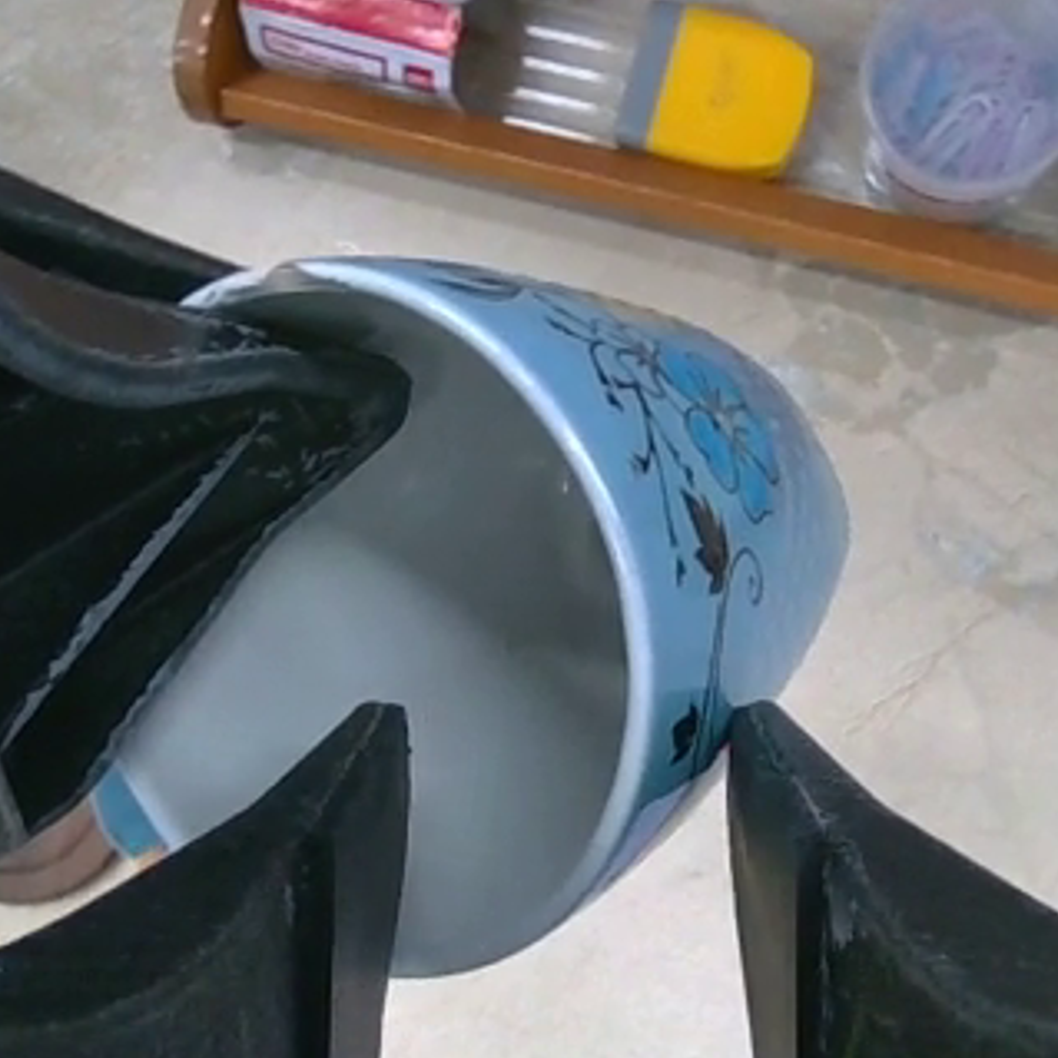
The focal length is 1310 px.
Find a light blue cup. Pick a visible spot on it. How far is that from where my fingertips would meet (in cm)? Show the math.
Where the fingertips would meet: pixel (565, 729), depth ~ 15.0 cm
Light blue cup: pixel (456, 598), depth ~ 20.5 cm
Forward = object depth - fingertip depth = 20.5 - 15.0 = 5.5 cm
Right of the fingertips ~ -1.8 cm
Down from the fingertips ~ -1.5 cm
Total distance = sqrt(forward**2 + right**2 + down**2) = sqrt(5.5**2 + (-1.8)**2 + (-1.5)**2) = 6.0 cm
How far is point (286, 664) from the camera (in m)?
0.183
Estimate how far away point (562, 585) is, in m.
0.219
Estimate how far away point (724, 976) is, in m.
0.392
